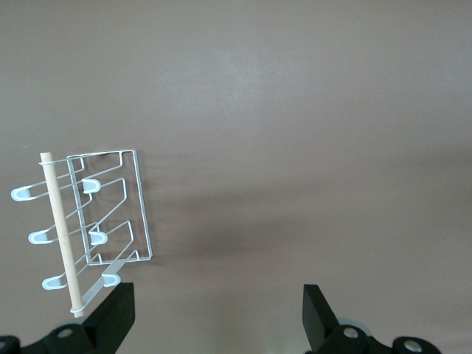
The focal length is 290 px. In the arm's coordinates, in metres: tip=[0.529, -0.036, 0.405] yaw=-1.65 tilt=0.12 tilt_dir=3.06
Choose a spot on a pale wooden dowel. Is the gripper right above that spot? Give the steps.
Pale wooden dowel: pixel (46, 158)
Going straight down, the gripper lands at: (233, 168)
Gap right in the picture ≈ -0.251 m
Gap up in the picture ≈ 0.048 m
Picture right, in the arm's axes = (cos(yaw), sin(yaw)) = (cos(-1.65), sin(-1.65)) = (-0.079, -0.997)
Picture up, in the arm's axes = (-sin(yaw), cos(yaw)) = (0.997, -0.079)
Move = gap right × picture right + gap up × picture up = -0.251 × (-0.079, -0.997) + 0.048 × (0.997, -0.079) = (0.068, 0.246) m
Target = tip + move = (0.529, -0.036) + (0.068, 0.246) = (0.597, 0.210) m
Length of the move = √(0.068² + 0.246²) = 0.255 m
Lined up (within 0.02 m)? 0.255 ≥ 0.02, so no
